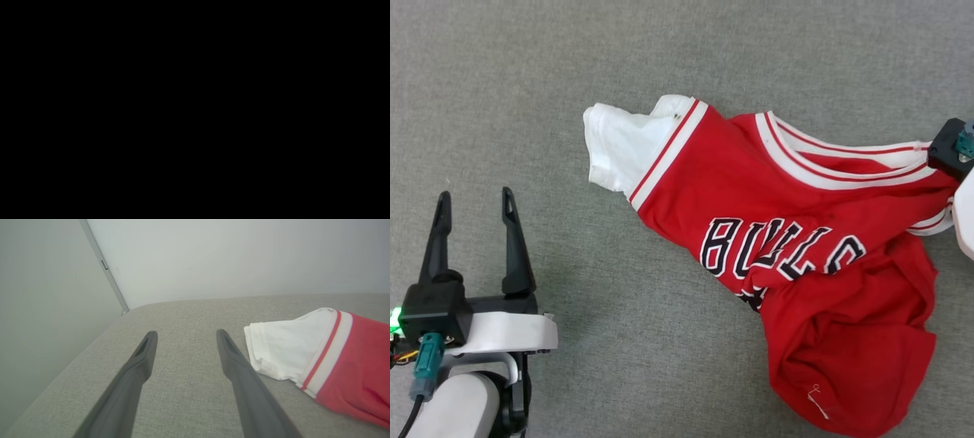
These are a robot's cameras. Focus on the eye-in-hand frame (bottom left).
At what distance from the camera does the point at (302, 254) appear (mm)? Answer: The camera is 430 mm from the point at (302, 254).
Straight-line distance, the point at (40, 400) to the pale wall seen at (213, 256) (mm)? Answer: Straight line: 542 mm.
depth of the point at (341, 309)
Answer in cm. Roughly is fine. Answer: 26 cm.
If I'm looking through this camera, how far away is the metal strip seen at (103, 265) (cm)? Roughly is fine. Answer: That's 59 cm.
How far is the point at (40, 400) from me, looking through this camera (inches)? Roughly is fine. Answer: Roughly 9 in.
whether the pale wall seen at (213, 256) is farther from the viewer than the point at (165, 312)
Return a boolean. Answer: true
